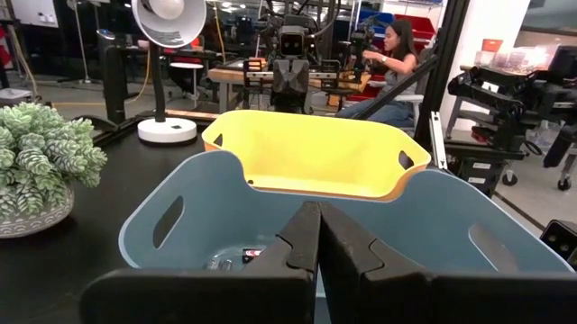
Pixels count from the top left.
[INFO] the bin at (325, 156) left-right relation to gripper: right
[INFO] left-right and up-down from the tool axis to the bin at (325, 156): right by 5 cm / down by 11 cm
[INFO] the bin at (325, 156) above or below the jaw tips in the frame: above
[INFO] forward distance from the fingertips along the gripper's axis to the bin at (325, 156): 40 cm
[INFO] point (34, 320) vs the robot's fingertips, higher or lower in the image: lower
